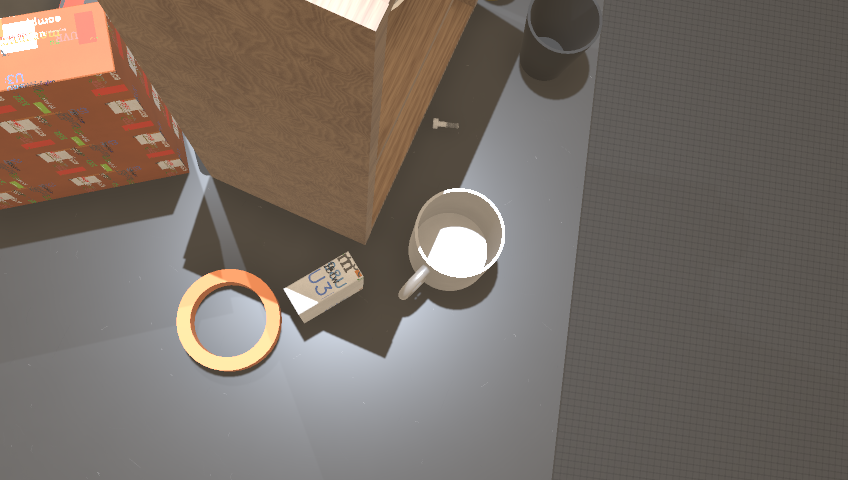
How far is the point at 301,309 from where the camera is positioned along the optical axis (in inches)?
31.00

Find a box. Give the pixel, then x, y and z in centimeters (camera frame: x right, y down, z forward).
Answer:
[325, 287], at (-9.3, 4.5, 79.3)

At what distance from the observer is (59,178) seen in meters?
0.82

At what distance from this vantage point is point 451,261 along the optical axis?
89.4cm

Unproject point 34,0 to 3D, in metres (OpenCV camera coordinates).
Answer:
(-0.400, -0.246, 0.859)

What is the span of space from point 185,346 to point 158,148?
7.79 inches

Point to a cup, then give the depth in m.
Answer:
(558, 33), 0.937 m

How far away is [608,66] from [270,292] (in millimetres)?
1227

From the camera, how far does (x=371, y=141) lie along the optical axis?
544 mm

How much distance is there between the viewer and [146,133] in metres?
0.75

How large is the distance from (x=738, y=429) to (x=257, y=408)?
1210 millimetres

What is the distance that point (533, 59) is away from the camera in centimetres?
89.4

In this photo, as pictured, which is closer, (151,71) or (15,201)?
(151,71)

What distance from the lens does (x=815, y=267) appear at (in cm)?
179.9

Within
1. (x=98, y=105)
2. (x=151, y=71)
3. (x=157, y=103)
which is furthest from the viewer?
(x=157, y=103)

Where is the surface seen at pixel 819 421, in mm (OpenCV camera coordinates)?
(821, 377, 1736)

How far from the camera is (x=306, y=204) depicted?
32.25 inches

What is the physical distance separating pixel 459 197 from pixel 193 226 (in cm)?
28.4

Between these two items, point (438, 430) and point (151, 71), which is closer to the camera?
point (151, 71)
